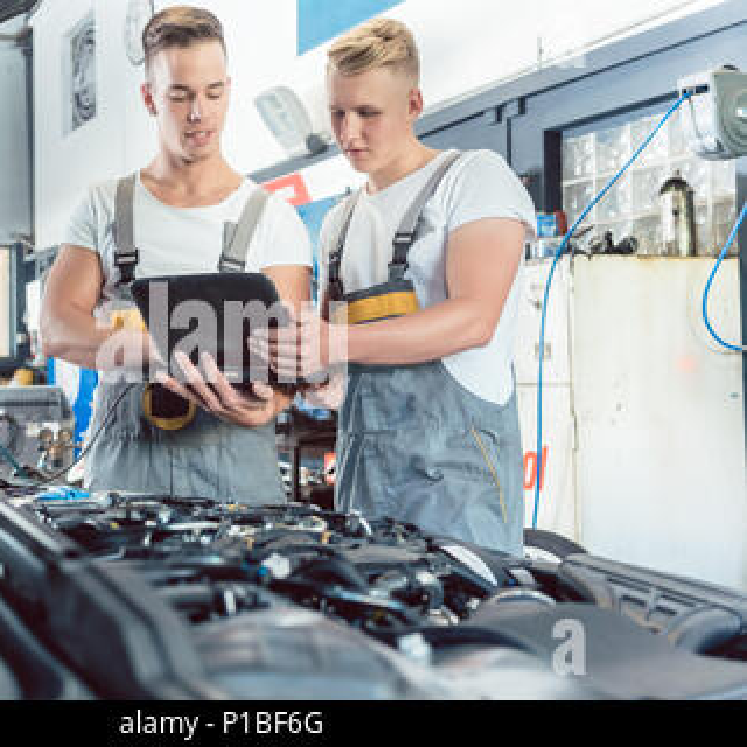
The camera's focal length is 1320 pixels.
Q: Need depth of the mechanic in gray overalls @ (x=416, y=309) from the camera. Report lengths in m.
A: 2.4
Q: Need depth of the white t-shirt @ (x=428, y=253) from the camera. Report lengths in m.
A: 2.3
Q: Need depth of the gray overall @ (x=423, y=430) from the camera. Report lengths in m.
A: 2.3
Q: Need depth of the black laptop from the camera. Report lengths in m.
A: 2.1
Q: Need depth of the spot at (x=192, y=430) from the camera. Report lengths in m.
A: 2.3
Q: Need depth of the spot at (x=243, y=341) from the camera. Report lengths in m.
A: 2.1
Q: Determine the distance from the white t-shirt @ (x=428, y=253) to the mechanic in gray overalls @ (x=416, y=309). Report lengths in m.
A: 0.1
